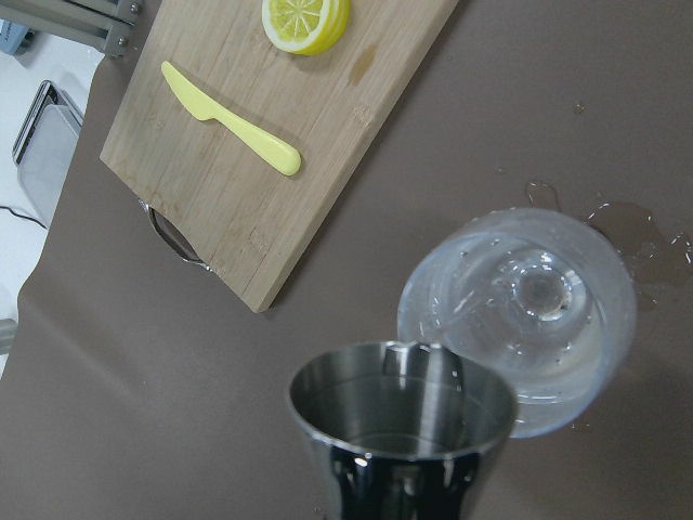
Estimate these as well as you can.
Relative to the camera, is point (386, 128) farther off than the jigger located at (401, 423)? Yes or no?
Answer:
Yes
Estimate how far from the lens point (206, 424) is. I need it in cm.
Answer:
Approx. 49 centimeters
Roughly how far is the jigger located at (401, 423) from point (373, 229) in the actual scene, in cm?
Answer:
Approx. 22 centimeters
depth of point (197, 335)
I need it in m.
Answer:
Approx. 0.48 meters
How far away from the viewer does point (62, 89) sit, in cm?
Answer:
Approx. 70 centimeters
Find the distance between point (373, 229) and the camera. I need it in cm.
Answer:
Approx. 38 centimeters
